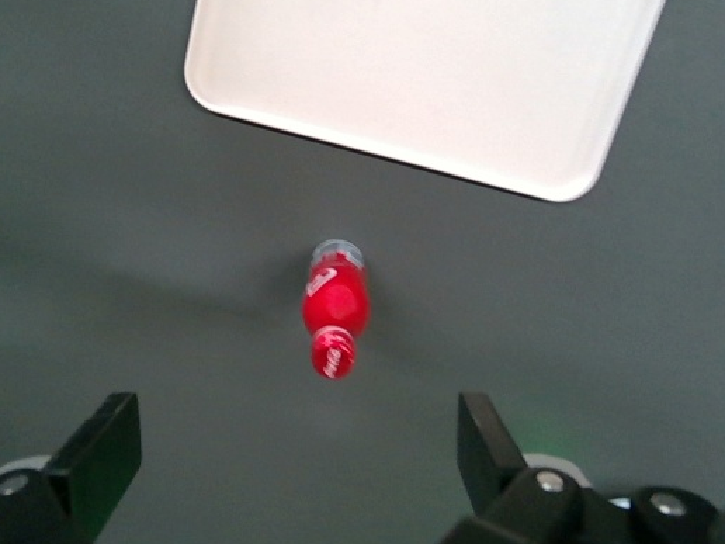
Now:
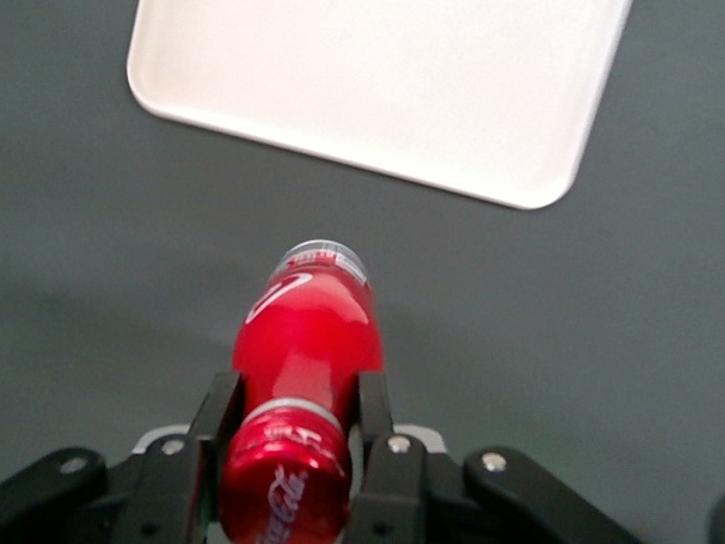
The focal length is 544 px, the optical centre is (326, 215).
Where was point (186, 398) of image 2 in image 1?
[237, 365]
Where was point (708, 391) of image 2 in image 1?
[715, 368]
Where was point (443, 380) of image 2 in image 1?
[469, 353]
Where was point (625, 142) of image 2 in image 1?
[650, 139]
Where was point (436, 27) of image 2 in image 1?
[474, 30]
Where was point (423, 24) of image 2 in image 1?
[462, 27]
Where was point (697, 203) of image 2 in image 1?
[715, 196]
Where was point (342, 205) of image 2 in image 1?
[381, 196]
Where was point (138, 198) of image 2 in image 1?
[195, 188]
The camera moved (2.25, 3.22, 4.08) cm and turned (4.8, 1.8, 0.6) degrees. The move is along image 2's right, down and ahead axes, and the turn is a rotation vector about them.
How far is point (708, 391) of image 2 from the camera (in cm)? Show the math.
Match in image 1: (715, 368)
Lens distortion: small
Without the rotation = (715, 368) rotated by (-4.8, -1.8, -0.6) degrees = (702, 410)
Parallax in y = 410 - 391 = 19 px
Pixels from centre = 410 - 215 = 195 px
Depth = (focal length * move down - pixels from centre * move ahead) / parallax = (544 * 3.22 - 195 * 4.08) / 19 = (1751.68 - 795.6) / 19 = 956.08 / 19 = 50.3 cm
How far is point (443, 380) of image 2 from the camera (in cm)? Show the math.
Match in image 1: (469, 353)
Lens distortion: small
Without the rotation = (469, 353) rotated by (-4.8, -1.8, -0.6) degrees = (456, 400)
Parallax in y = 400 - 380 = 20 px
Pixels from centre = 400 - 215 = 185 px
Depth = (focal length * move down - pixels from centre * move ahead) / parallax = (544 * 3.22 - 185 * 4.08) / 20 = (1751.68 - 754.8) / 20 = 996.88 / 20 = 49.8 cm
